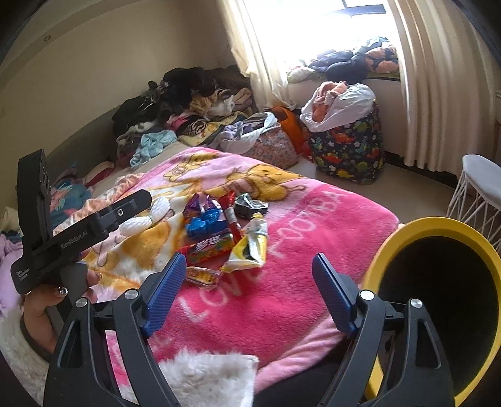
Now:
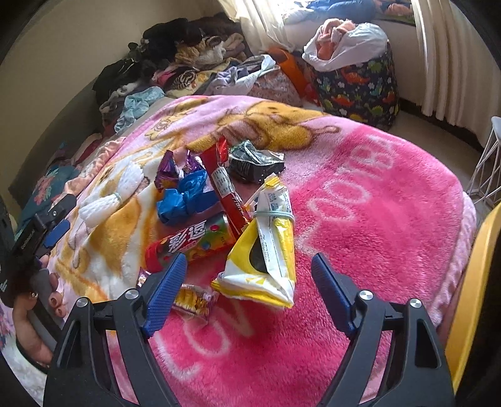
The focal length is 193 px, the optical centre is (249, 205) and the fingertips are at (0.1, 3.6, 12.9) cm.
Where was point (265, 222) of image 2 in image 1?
[252, 236]
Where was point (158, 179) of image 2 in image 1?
[186, 211]
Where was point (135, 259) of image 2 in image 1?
[166, 258]
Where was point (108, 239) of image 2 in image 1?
[141, 246]
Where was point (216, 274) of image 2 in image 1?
[223, 263]
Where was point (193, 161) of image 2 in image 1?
[210, 202]
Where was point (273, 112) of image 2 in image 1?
[265, 174]
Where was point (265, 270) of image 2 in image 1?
[250, 258]
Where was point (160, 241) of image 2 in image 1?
[189, 245]
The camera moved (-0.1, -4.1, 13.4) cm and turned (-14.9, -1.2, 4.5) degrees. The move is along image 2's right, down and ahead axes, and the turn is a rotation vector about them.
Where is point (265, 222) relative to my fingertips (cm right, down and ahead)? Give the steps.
Match in image 1: (252, 236)
Lens distortion: small
Corrected for the turn = (252, 236) rotated by (14.9, 1.2, -4.5) degrees = (256, 185)
Shift in y = 185 − 222 = -37 px
Pixels from centre = 185 − 205 = -20 px
Depth = (focal length × move down − pixels from centre × move ahead) / shift = (193 × (-4.1) − (-20) × 13.4) / (-37) = (-791.3 − (-268)) / (-37) = -523.3 / (-37) = 14.1 cm
Right of the camera = (x − centre x) × depth / focal length = (265 − 249) × 14.1 / 193 = 1.2 cm
Down from the camera = (y − centre y) × depth / focal length = (222 − 205) × 14.1 / 193 = 1.2 cm
From the fingertips = (right, down, depth) − fingertips = (1.2, 1.2, 14.1) − (0.1, 3.6, 12.9) = (1.1, -2.4, 1.2) cm
Between the fingers? no
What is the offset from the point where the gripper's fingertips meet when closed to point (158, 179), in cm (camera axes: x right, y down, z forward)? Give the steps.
Match in image 1: (186, 211)
Lens distortion: too large to triangulate
Estimated depth ≈ 23.2 cm
Right of the camera ≈ -11.9 cm
Down from the camera ≈ -3.4 cm
From the fingertips = (right, down, depth) − fingertips = (-11.9, -3.4, 23.2) − (0.1, 3.6, 12.9) = (-12.0, -7.0, 10.3) cm
Between the fingers? no
